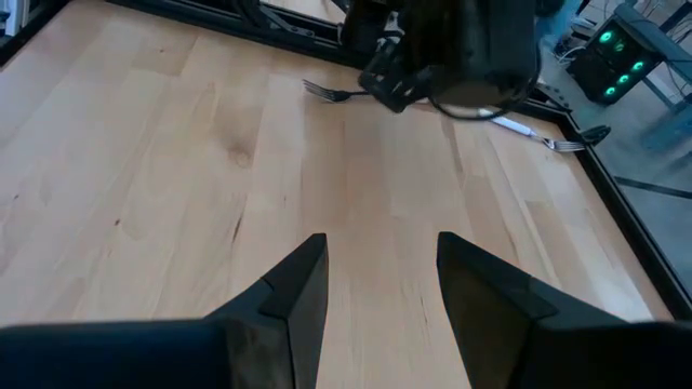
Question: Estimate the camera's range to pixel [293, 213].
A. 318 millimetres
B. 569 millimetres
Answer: A

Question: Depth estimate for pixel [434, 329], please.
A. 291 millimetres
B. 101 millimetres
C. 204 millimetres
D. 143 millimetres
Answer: A

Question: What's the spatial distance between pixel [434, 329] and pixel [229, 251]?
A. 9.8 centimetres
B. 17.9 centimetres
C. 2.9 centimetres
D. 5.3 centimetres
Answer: B

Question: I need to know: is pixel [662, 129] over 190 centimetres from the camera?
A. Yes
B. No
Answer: A

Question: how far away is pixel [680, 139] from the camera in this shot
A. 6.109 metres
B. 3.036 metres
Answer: B

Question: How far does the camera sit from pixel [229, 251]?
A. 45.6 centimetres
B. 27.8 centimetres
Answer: B

